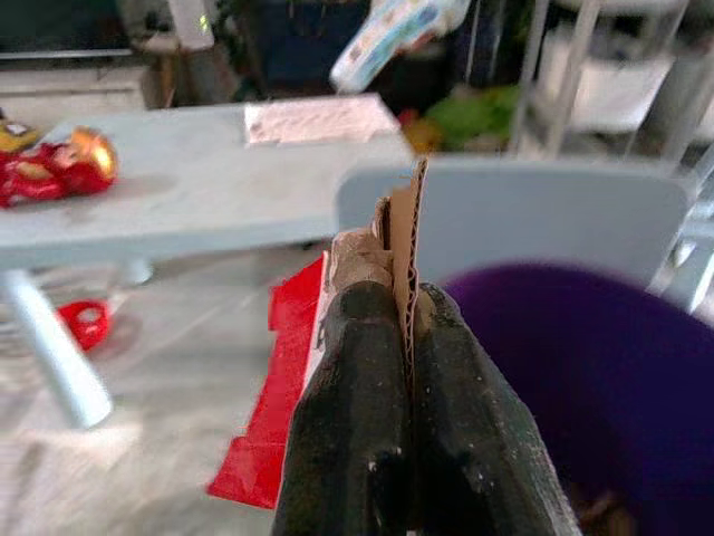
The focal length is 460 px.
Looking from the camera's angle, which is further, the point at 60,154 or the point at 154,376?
the point at 154,376

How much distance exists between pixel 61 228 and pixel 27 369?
549 mm

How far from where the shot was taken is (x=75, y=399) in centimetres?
85.5

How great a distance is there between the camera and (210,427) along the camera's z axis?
91.7cm

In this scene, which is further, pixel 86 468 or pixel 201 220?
pixel 86 468

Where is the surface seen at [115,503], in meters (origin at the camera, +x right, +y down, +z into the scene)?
(-0.439, 0.421, 0.813)

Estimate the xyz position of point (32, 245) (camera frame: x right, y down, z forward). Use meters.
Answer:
(-0.466, -0.033, 0.644)

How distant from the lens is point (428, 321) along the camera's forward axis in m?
0.074

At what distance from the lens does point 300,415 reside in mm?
62

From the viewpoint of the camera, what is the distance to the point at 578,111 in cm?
118.2

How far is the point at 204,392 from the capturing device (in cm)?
97.8

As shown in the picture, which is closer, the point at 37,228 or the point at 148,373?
the point at 37,228

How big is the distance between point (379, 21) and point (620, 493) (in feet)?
3.808

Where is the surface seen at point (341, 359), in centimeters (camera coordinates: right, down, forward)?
(-0.3, 1.3, 6.5)

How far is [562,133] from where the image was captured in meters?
1.246

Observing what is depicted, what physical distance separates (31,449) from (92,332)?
259 millimetres

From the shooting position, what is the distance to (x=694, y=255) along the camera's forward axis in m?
1.010

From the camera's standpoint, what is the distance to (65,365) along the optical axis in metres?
0.811

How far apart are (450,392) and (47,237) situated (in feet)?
2.492

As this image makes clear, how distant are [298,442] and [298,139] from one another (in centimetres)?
89.2

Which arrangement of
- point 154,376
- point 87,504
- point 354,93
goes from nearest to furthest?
point 87,504 < point 154,376 < point 354,93

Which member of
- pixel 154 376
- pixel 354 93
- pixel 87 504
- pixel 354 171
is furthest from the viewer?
pixel 354 93

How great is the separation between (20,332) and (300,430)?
88.6 centimetres
